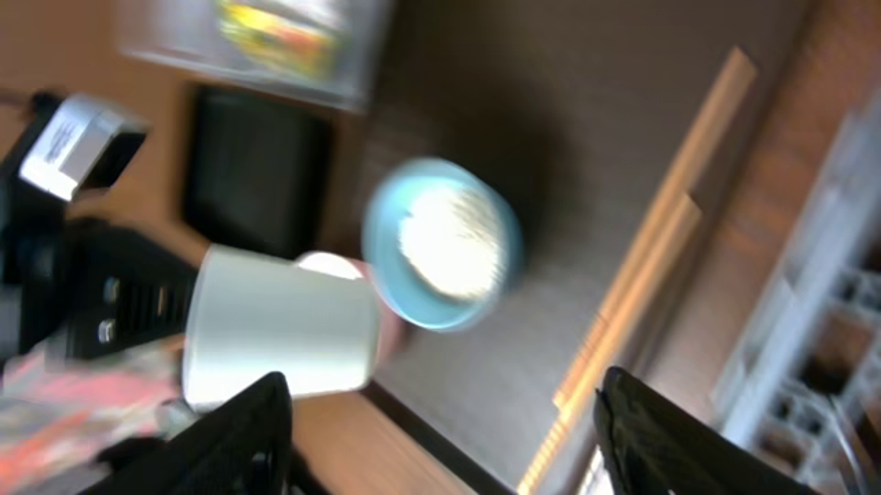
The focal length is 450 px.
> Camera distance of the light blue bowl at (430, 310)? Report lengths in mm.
About 341 mm from the camera.
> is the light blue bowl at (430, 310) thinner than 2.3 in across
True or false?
False
